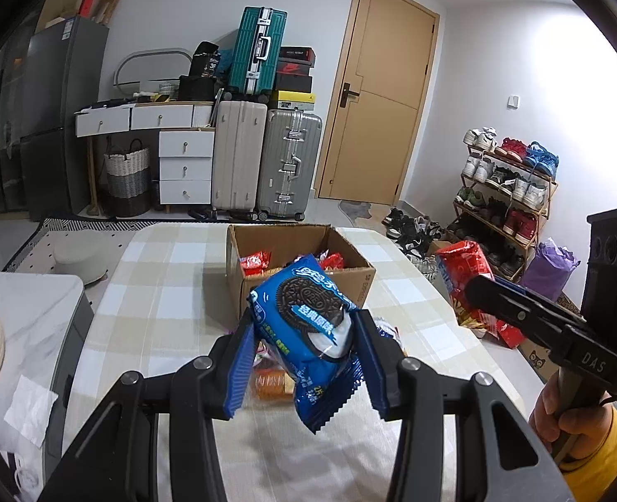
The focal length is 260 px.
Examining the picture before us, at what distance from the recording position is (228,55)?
1.467 m

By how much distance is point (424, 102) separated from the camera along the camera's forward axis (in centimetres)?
257.6

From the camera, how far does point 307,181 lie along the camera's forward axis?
203.7 centimetres

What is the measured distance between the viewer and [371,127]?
2.593m

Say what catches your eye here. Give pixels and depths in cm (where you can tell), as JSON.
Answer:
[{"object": "open cardboard box", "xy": [356, 279]}, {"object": "shoe rack", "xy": [505, 196]}, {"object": "blue Oreo packet", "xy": [306, 321], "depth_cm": 11.0}, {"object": "table", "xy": [170, 287]}]

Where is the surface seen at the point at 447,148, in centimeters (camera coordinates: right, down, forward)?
(157.6, -116.3, 242.9)

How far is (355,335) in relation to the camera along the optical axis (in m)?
0.106

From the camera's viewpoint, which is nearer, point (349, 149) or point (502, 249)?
point (502, 249)

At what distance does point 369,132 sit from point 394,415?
2.992 meters

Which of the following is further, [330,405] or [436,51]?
[436,51]

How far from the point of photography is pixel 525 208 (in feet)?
4.452

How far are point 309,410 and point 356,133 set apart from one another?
288.6 cm

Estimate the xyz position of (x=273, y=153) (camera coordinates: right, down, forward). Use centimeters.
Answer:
(-26.8, -73.6, 182.9)

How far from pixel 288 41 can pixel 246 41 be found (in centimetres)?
71.4

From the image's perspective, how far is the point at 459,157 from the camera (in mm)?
2264

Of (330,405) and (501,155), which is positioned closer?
(330,405)

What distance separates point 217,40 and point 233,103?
70.8cm

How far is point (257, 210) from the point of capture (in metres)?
2.094
